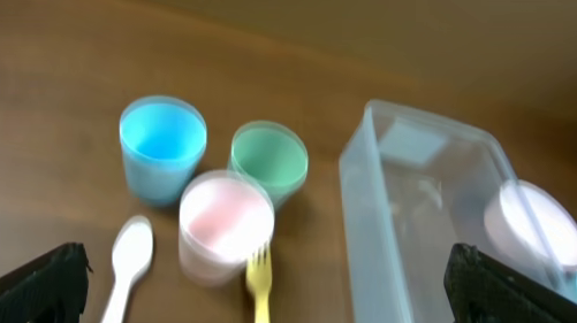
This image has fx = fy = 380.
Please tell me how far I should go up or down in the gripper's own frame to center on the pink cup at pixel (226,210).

142 millimeters down

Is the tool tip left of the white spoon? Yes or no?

no

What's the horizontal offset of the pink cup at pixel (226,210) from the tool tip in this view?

38 millimeters to the left

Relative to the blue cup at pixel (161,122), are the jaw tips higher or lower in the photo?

lower

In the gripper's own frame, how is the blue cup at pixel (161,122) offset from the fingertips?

105 millimeters to the left, 83 millimeters down and 262 millimeters forward

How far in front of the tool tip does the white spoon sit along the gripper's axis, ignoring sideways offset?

around 187 millimeters

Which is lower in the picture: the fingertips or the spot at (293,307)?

the spot at (293,307)

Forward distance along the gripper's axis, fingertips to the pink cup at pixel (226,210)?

around 200 millimeters

